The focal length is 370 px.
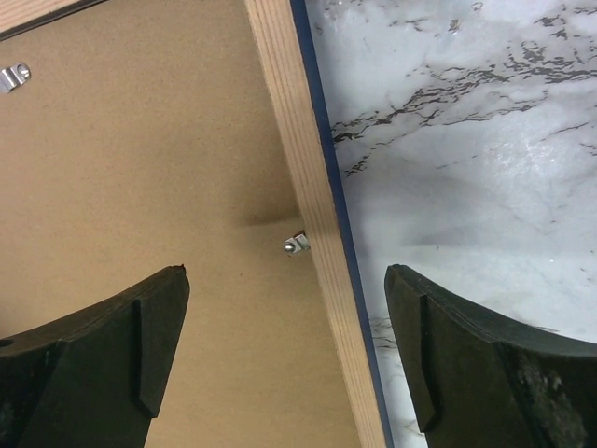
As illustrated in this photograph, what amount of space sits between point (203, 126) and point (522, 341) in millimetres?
142

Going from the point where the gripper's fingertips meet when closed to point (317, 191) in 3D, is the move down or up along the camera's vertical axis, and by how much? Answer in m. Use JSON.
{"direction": "up", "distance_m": 0.033}

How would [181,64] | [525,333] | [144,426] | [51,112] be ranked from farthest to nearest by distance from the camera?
[51,112]
[181,64]
[144,426]
[525,333]

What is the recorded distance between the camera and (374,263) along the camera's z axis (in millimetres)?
175

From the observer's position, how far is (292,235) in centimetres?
17.4

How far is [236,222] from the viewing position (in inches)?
7.06

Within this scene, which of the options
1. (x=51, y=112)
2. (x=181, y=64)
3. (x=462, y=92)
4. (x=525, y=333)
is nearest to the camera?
(x=525, y=333)

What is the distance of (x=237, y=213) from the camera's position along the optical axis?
0.177 metres

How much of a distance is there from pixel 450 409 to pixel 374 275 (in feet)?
0.301

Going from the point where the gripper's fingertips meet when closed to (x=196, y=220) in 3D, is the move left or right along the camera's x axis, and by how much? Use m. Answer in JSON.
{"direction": "left", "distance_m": 0.047}

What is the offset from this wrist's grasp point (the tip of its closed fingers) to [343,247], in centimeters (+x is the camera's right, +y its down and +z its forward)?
(2.4, -1.0, 0.6)

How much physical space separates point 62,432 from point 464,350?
0.280 feet

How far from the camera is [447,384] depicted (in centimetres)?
9.0

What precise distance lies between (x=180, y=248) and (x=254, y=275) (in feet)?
0.142

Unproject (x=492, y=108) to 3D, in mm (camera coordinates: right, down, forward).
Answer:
(69, -42, 130)

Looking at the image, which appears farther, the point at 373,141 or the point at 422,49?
the point at 373,141

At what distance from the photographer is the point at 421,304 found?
0.109m

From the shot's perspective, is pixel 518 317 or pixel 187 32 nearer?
pixel 187 32

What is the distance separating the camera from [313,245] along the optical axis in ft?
0.516

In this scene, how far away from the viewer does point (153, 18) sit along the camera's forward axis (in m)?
0.145

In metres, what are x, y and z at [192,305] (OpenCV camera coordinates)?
(-0.065, 0.047, 0.218)

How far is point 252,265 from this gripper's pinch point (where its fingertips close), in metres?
0.046

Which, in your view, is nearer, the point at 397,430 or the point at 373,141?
the point at 373,141

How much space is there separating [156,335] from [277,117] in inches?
3.34

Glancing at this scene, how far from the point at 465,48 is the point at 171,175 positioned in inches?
5.37

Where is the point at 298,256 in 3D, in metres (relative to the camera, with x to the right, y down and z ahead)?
(-0.001, 0.015, 0.178)

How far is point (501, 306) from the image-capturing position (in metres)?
0.168
